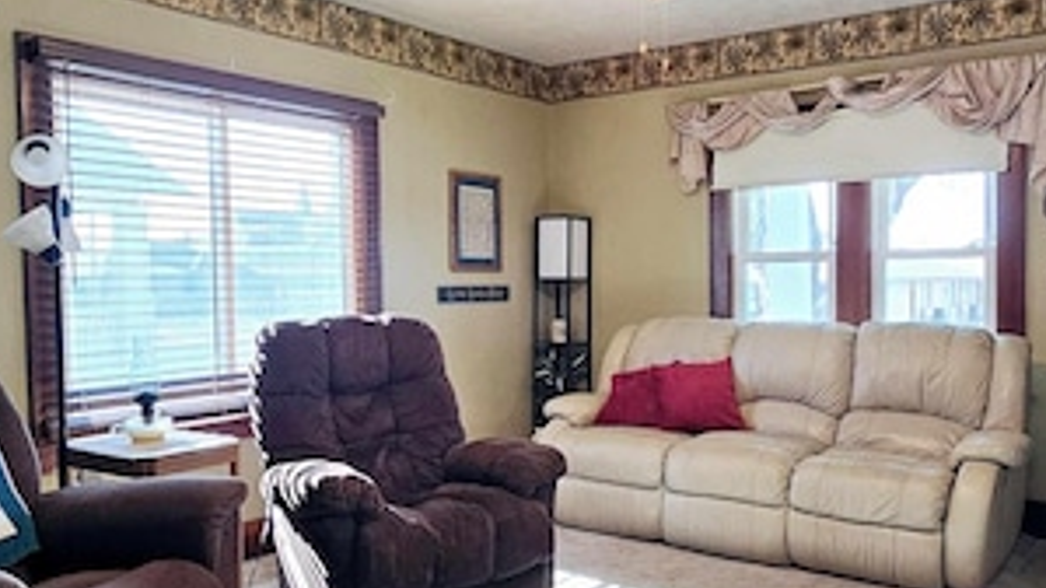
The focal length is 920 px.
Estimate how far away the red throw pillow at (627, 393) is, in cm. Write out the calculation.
Endpoints: (593, 418), (661, 418)
Real span ≈ 34.0 cm
Apparent span = 661 − 593 = 68 px
Distance from the camera = focal length × real span ÷ apparent span = 920 × 34.0 ÷ 68 = 460.0 cm
